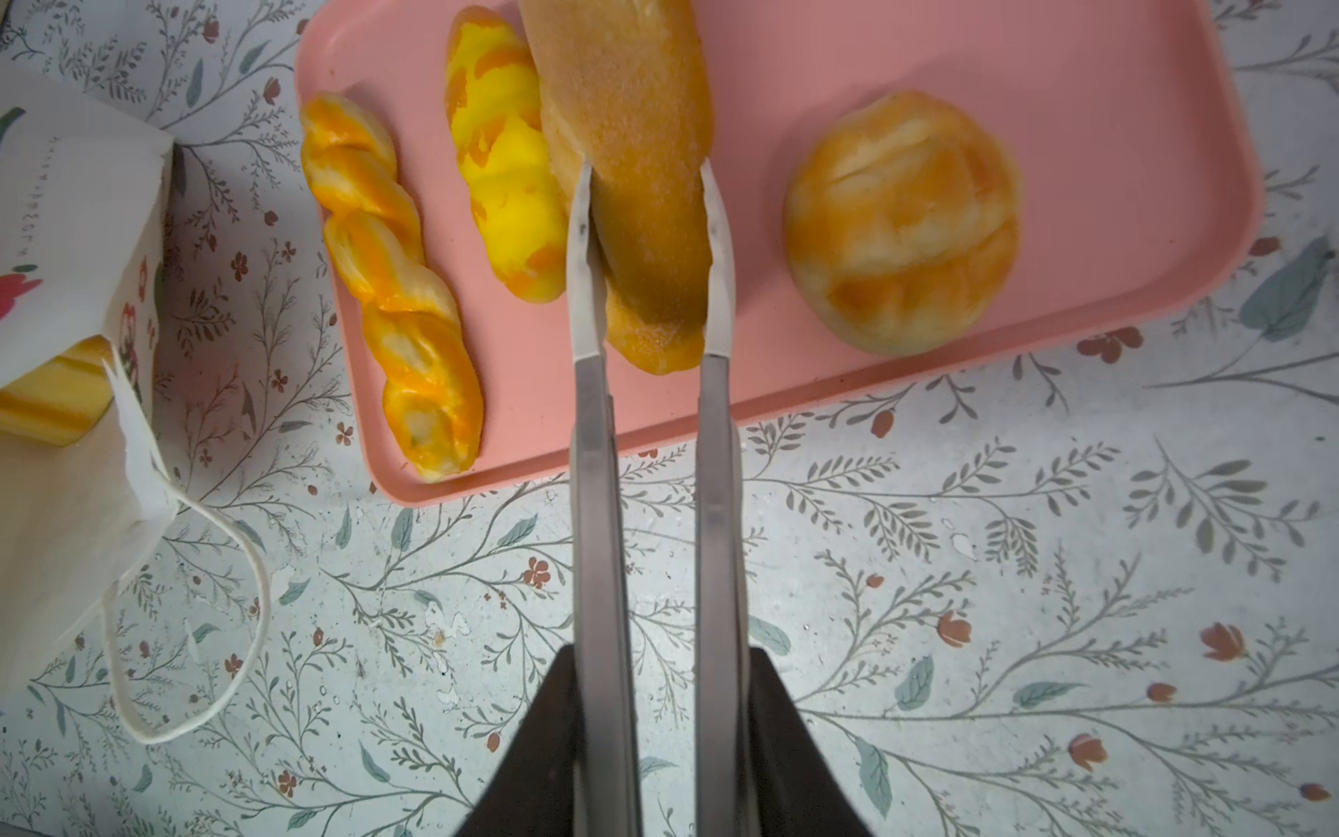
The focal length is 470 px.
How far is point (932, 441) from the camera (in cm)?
18.6
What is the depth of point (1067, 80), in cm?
16.8
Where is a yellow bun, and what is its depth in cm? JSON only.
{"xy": [904, 196], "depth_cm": 14.3}
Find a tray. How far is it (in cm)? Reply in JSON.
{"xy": [1099, 85], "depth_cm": 16.6}
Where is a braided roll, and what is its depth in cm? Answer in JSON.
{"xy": [374, 234], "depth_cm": 23.3}
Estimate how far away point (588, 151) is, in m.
0.15
